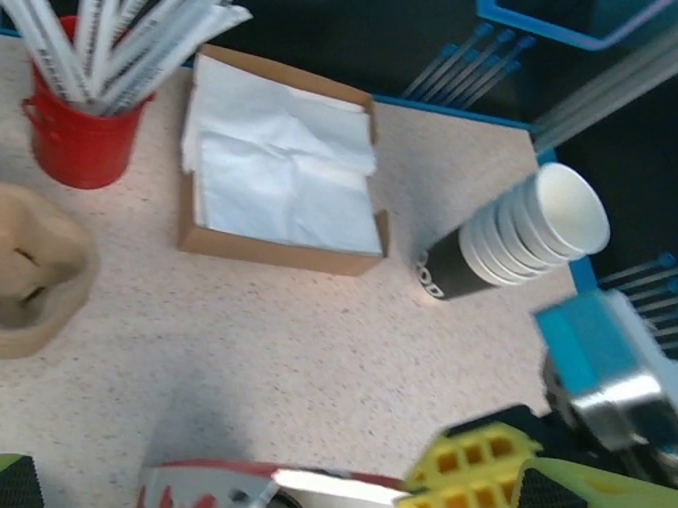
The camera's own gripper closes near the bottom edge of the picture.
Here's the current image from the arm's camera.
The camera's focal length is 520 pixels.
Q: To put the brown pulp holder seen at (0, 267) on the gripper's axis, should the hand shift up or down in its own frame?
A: Down
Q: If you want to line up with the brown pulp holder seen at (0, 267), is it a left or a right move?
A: Left
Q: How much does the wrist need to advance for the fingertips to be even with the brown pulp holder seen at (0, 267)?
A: Around 27.9 cm
